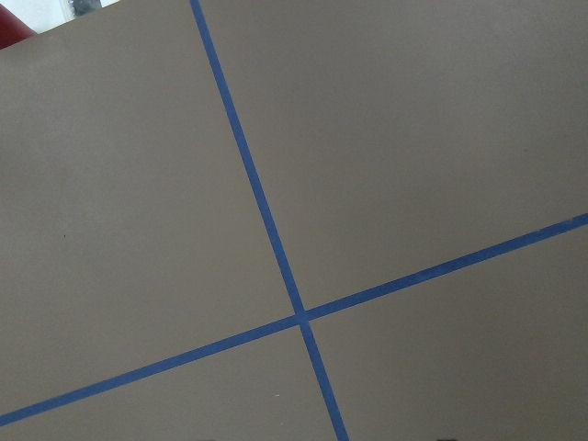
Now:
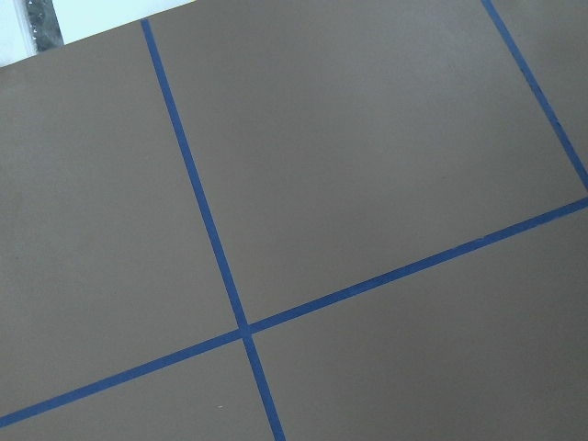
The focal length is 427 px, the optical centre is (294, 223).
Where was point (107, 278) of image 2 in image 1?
[155, 259]
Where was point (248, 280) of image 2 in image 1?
[304, 263]
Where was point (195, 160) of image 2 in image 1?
[245, 131]
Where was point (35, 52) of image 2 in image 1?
[73, 17]
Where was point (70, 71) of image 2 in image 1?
[110, 35]
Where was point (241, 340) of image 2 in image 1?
[298, 327]
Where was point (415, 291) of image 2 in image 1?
[491, 278]
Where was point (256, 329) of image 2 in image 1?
[314, 316]
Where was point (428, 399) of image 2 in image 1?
[504, 396]
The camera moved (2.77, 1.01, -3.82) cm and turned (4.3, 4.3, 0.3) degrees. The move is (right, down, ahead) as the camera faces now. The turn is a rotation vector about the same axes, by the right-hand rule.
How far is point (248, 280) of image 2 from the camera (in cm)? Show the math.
In image 1: (304, 263)
Lens distortion: small
Without the rotation = (304, 263) rotated by (-4.3, -4.3, -0.3) degrees = (272, 296)
Parallax in x = 272 − 248 = 24 px
Pixels from centre = 272 − 294 = -22 px
Depth = (focal length × move right − pixels from centre × move ahead) ÷ parallax = (427 × 2.77 − (-22) × (-3.82)) ÷ 24 = (1182.79 − 84.04) ÷ 24 = 1098.75 ÷ 24 = 45.8 cm
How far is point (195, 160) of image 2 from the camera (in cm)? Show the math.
In image 1: (245, 131)
Lens distortion: small
Without the rotation = (245, 131) rotated by (-4.3, -4.3, -0.3) degrees = (213, 164)
Parallax in x = 213 − 195 = 18 px
Pixels from centre = 213 − 294 = -81 px
Depth = (focal length × move right − pixels from centre × move ahead) ÷ parallax = (427 × 2.77 − (-81) × (-3.82)) ÷ 18 = (1182.79 − 309.42) ÷ 18 = 873.37 ÷ 18 = 48.5 cm
